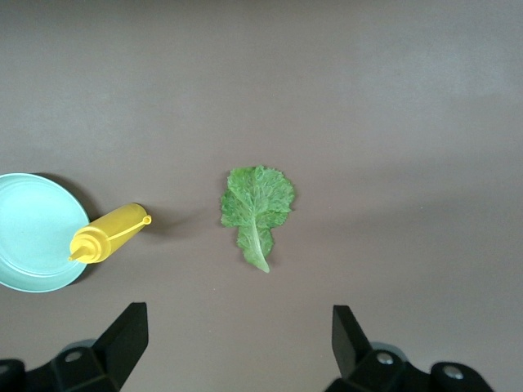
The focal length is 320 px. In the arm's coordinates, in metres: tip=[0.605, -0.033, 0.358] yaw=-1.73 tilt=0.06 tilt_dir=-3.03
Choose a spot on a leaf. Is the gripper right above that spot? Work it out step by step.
Leaf: pixel (258, 196)
Spot straight below the gripper: (251, 198)
Offset right in the picture ≈ 0.012 m
Offset up in the picture ≈ 0.004 m
Picture right, in the arm's axes = (cos(yaw), sin(yaw)) = (cos(-1.73), sin(-1.73)) = (-0.159, -0.987)
Picture up, in the arm's axes = (-sin(yaw), cos(yaw)) = (0.987, -0.159)
Move = offset right * picture right + offset up * picture up = 0.012 * (-0.159, -0.987) + 0.004 * (0.987, -0.159) = (0.002, -0.012) m
New position = tip + move = (0.605, -0.033) + (0.002, -0.012) = (0.607, -0.045) m
Length of the move = sqrt(0.002^2 + (-0.012)^2) = 0.012 m
Lined up (within 0.02 m)? 0.012 < 0.02, so yes
